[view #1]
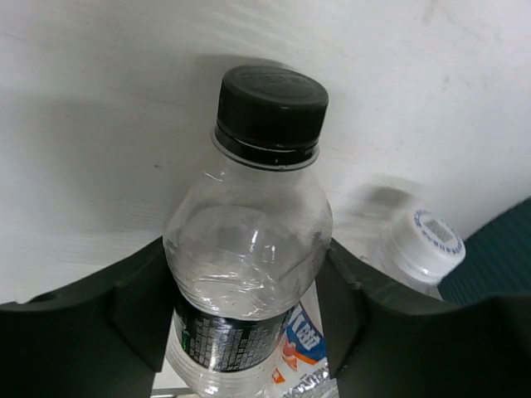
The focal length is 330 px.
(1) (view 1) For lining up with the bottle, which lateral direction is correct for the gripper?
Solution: right
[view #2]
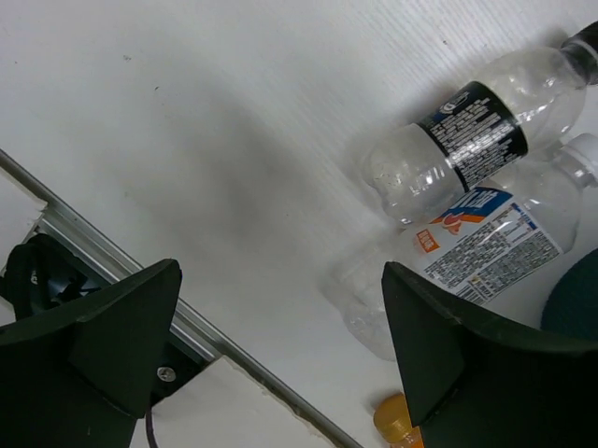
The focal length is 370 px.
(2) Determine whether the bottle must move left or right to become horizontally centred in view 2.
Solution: left
